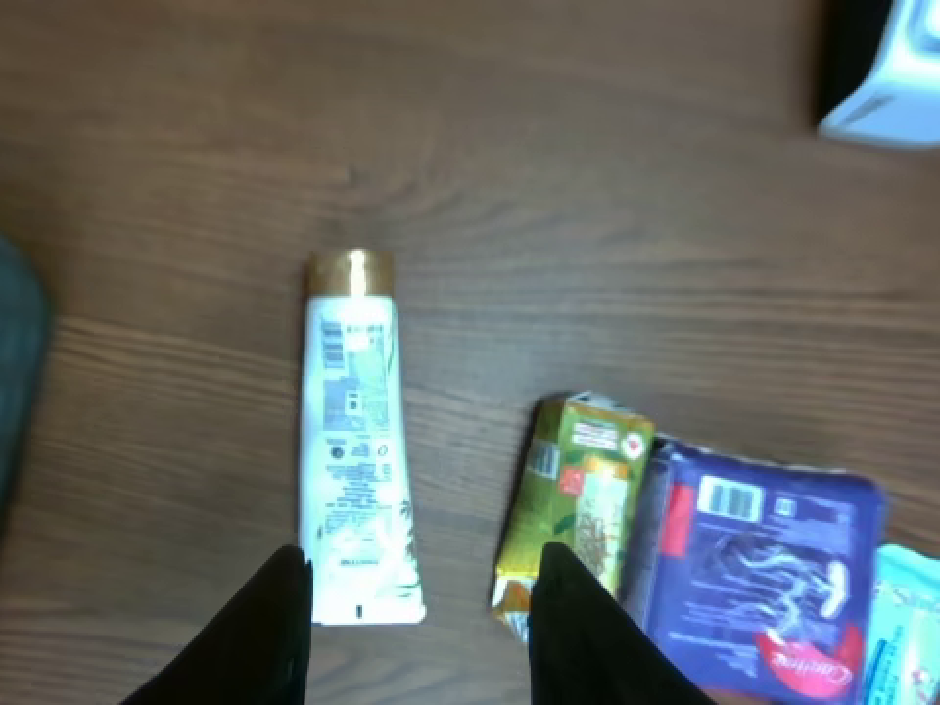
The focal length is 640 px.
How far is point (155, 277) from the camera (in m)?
0.376
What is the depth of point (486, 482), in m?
0.382
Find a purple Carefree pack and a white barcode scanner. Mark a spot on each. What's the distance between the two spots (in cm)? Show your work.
Purple Carefree pack: at (770, 535), depth ≈ 33.3 cm
White barcode scanner: at (931, 57), depth ≈ 35.0 cm
Difference in the image plane ≈ 27.9 cm
Depth difference = 35.0 - 33.3 = 1.7 cm
Distance = sqrt(difference in the image plane^2 + depth difference^2) = sqrt(27.9^2 + 1.7^2) = 28.0 cm
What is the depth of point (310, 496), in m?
0.353
